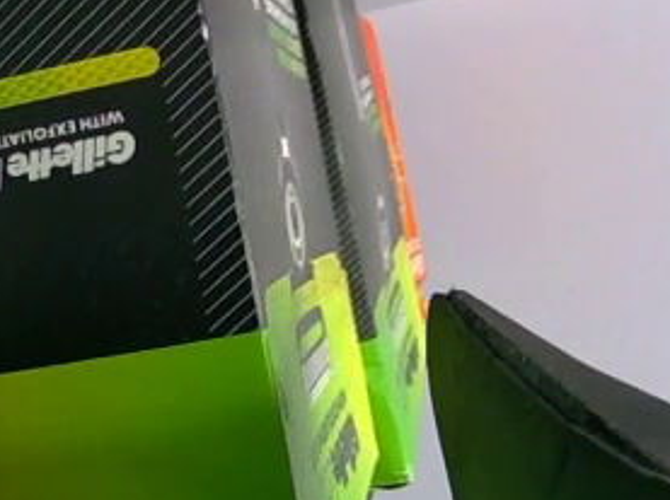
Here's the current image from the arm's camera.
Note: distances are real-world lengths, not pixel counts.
<question>What distance separates the spot at pixel column 545, row 158 from the spot at pixel column 262, row 59? Reply in plain English.</question>
<answer>approx 60 cm</answer>
<question>Estimate the camera's range to the spot at pixel column 499, row 443. Reply in plain English.</question>
<answer>I'd say 12 cm.</answer>
<question>From this vantage point, how far off is the spot at pixel column 460, row 382? Reply in plain English.</question>
<answer>About 14 cm from the camera.</answer>
<question>Which is at a greater distance from the camera, the spot at pixel column 545, row 158 or the spot at pixel column 262, row 59? Reply in plain English.</question>
<answer>It would be the spot at pixel column 545, row 158.</answer>
<question>Find the depth of the spot at pixel column 487, row 13. Reply in plain English.</question>
<answer>I'd say 74 cm.</answer>
